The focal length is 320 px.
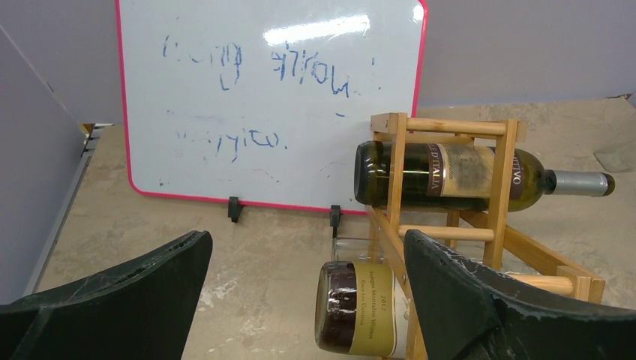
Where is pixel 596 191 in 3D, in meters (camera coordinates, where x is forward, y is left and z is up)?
(0.359, -0.309, -0.010)

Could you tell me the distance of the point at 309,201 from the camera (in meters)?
0.48

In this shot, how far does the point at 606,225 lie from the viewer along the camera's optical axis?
51.3 cm

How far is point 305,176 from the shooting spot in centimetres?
46.8

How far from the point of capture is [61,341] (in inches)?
2.49

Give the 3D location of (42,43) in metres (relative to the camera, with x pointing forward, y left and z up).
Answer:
(0.491, 0.431, 0.215)

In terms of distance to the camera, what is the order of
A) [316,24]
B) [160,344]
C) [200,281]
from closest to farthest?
[160,344], [200,281], [316,24]

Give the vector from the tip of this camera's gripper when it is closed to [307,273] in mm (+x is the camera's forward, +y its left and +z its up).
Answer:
(302, 13, -101)

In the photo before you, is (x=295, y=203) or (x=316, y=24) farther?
(x=295, y=203)

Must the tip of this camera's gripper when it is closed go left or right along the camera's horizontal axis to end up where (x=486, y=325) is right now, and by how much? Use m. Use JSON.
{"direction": "right", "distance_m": 0.047}

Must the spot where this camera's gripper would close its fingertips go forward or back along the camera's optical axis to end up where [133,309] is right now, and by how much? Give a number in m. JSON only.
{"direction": "back", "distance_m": 0.061}

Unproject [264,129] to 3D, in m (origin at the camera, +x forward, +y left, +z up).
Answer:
(0.457, 0.083, 0.076)

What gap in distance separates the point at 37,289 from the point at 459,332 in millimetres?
566

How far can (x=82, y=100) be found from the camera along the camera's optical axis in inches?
22.78

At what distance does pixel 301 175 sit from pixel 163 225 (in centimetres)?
22.5

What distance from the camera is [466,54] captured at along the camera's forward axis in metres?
0.59

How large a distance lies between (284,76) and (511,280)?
0.40 m

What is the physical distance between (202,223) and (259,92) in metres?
0.21

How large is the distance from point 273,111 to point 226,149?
0.293 ft

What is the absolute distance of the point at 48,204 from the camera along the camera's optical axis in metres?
0.51

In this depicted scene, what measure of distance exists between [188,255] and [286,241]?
1.179ft

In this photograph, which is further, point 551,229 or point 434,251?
point 551,229

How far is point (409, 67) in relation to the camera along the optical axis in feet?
1.38

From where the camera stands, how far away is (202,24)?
0.43 metres

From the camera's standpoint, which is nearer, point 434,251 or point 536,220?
point 434,251

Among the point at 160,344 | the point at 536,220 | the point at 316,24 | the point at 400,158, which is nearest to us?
the point at 160,344

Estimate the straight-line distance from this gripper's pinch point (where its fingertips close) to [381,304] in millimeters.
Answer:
128
